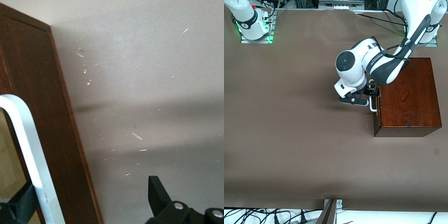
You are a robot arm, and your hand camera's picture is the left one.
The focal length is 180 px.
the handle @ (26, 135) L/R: Left
